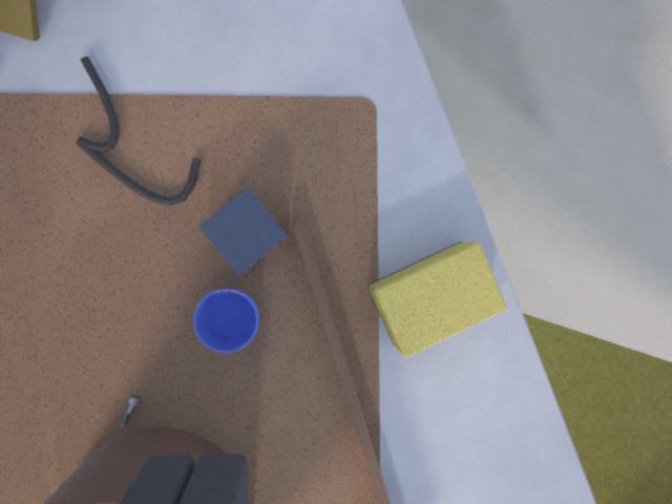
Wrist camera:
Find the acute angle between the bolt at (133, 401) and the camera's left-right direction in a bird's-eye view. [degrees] ~65°.
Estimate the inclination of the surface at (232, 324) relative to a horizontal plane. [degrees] ~0°.
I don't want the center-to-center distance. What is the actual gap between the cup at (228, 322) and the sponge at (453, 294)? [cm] ~8.7 cm.
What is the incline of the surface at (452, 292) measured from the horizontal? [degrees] ~0°.
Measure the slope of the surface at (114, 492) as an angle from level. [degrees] ~90°.
